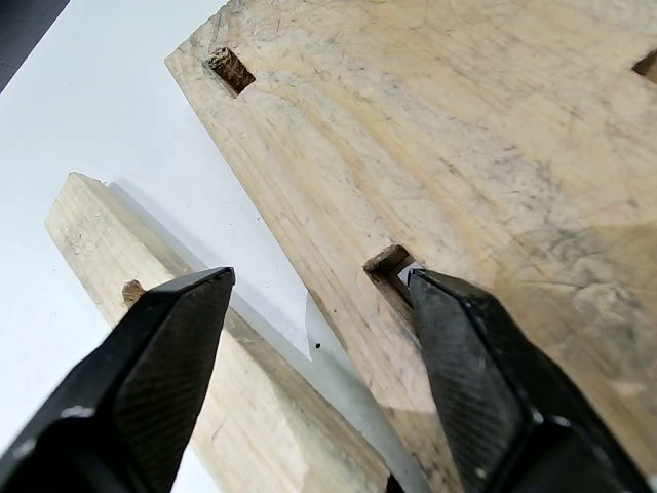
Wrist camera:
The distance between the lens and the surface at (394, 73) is 11.8 centimetres.
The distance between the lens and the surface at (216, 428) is 10.5 centimetres.
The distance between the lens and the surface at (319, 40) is 13.2 centimetres.
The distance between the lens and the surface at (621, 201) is 8.5 centimetres.
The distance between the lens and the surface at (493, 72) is 10.6 centimetres.
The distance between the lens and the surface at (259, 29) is 14.4 centimetres.
